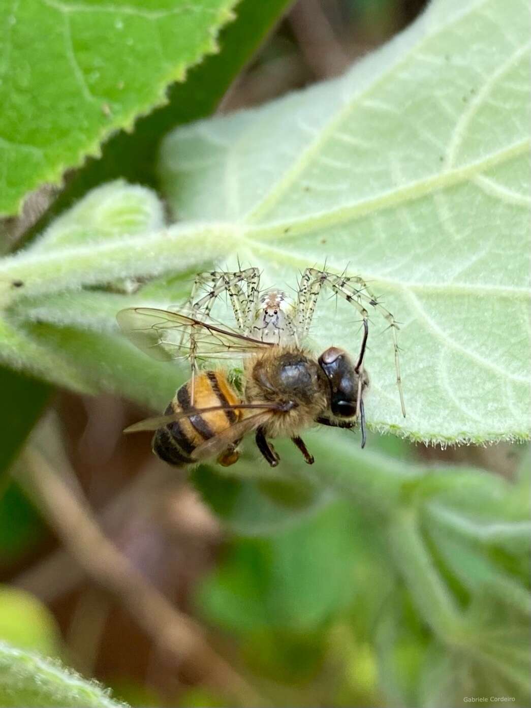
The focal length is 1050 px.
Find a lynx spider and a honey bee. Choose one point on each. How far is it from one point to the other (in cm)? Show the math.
Lynx spider: at (285, 310), depth ≈ 6.0 cm
Honey bee: at (268, 368), depth ≈ 5.9 cm
Gap in the image plane ≈ 0.3 cm
Depth gap = 6.0 − 5.9 = 0.1 cm
Total distance = √(gap in the image plane² + depth gap²) = √(0.3² + 0.1²) = 0.3 cm
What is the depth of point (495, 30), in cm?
5.5
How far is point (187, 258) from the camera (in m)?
0.055
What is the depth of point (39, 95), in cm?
5.3
